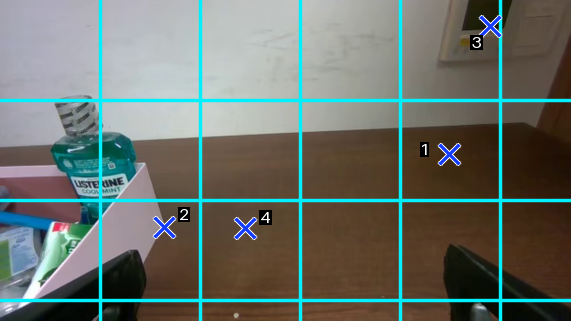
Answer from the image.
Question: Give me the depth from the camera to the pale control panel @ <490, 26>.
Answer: 531 mm

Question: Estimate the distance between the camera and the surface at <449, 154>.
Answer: 528 mm

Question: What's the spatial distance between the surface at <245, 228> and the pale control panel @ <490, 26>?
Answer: 572 mm

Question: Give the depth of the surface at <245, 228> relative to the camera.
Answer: 371 mm

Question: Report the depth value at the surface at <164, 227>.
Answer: 376 mm

